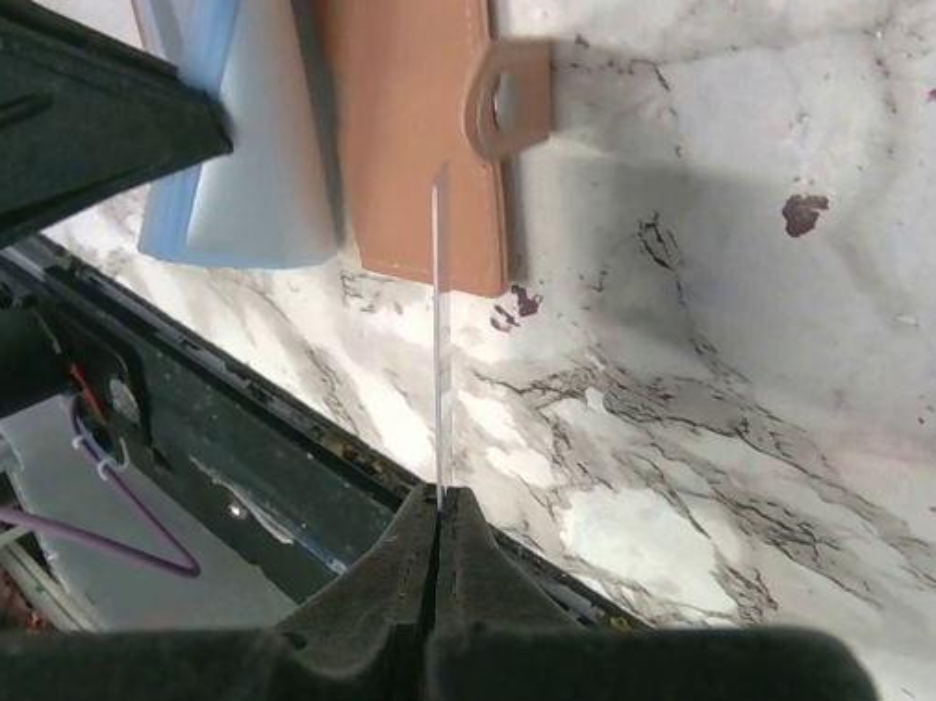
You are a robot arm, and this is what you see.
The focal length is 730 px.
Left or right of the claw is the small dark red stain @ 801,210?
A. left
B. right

B

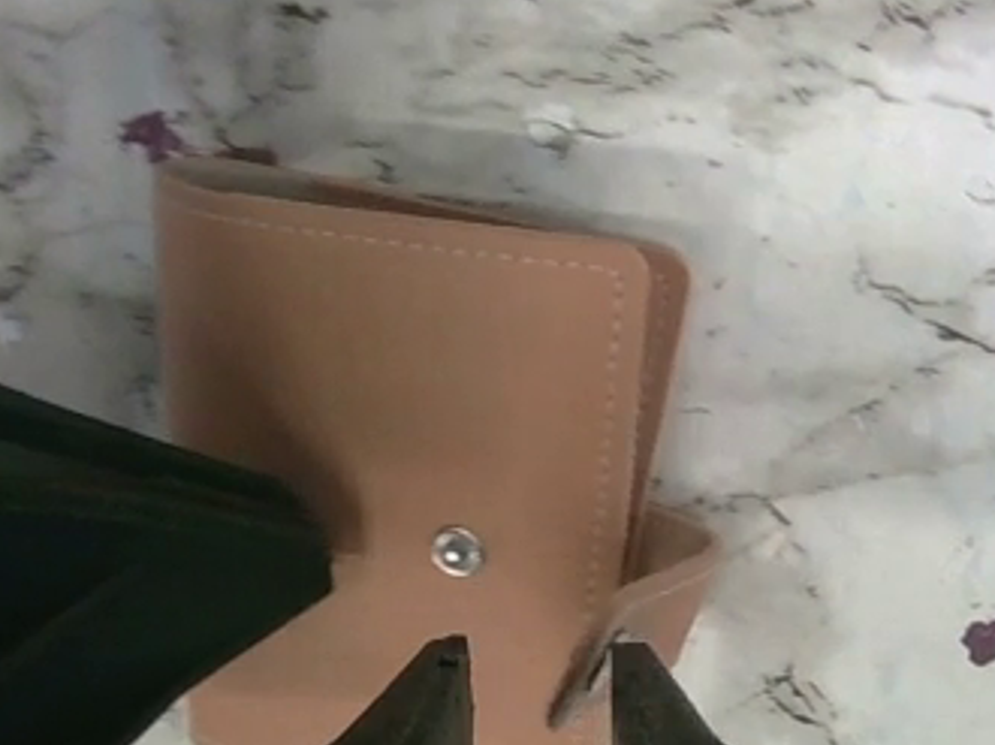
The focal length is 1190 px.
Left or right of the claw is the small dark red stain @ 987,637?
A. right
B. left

A

